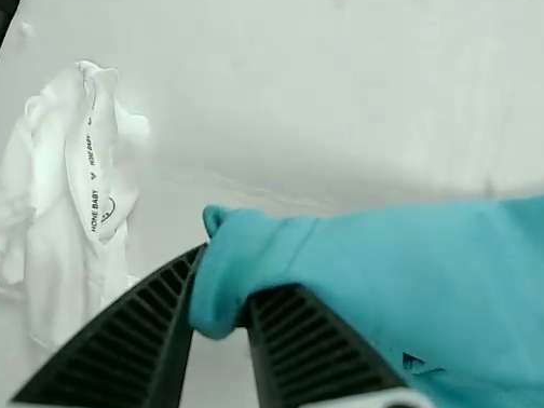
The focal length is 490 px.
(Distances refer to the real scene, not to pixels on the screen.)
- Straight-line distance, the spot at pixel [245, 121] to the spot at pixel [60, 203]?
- About 5.2 inches
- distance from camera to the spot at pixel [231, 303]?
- About 4.7 inches
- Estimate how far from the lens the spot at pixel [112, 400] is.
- About 3.2 inches
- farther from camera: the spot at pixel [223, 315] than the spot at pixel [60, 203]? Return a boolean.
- False
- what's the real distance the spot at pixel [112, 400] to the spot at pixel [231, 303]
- About 1.6 inches
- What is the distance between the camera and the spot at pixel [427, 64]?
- About 12.2 inches
